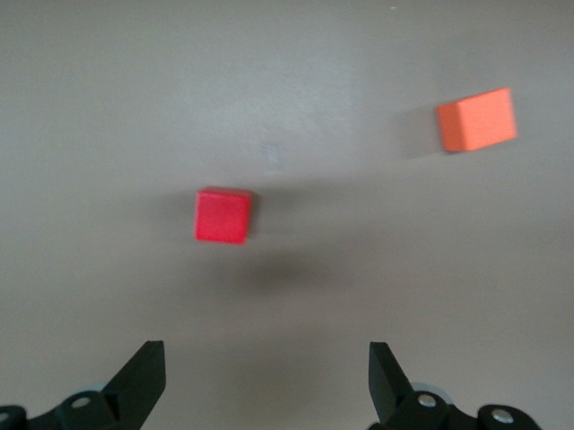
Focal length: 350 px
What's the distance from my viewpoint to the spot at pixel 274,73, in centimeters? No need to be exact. About 36 cm.
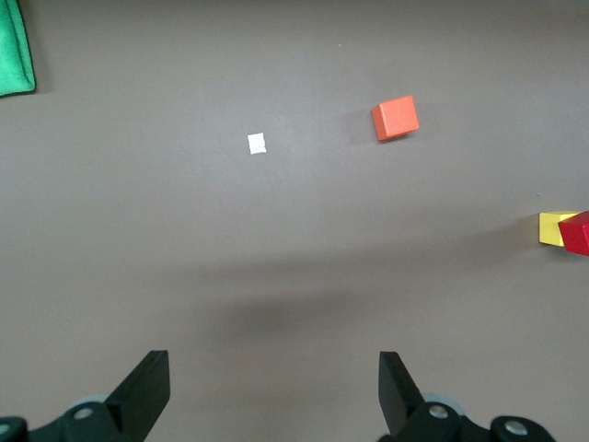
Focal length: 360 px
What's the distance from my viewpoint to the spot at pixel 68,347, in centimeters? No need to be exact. About 57 cm.
